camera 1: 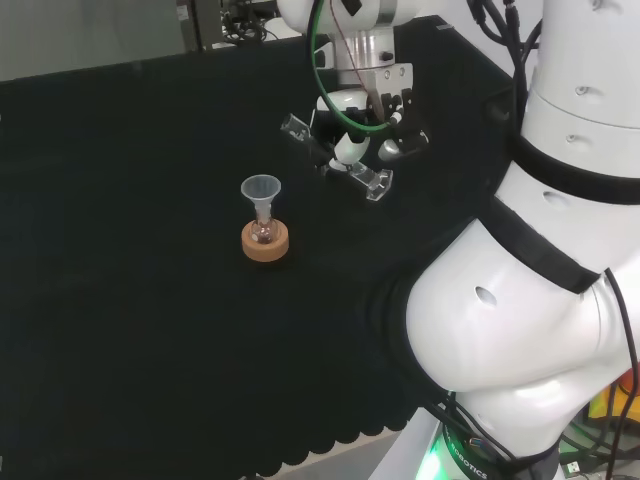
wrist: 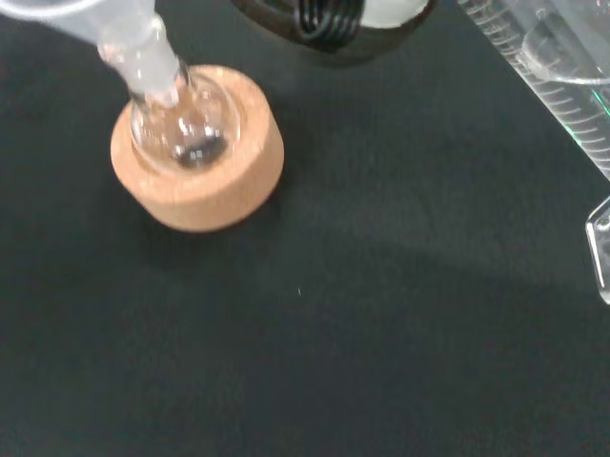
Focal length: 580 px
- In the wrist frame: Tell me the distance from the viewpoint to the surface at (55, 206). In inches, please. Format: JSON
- {"answer_in": 12}
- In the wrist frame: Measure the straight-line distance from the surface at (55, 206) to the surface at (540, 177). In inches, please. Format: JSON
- {"answer_in": 9}
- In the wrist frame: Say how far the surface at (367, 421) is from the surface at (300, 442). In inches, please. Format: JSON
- {"answer_in": 1}
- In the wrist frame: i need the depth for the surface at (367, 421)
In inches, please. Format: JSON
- {"answer_in": 9}
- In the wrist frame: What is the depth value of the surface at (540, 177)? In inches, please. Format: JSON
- {"answer_in": 10}
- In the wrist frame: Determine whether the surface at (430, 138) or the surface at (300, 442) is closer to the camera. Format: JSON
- {"answer": "surface at (300, 442)"}
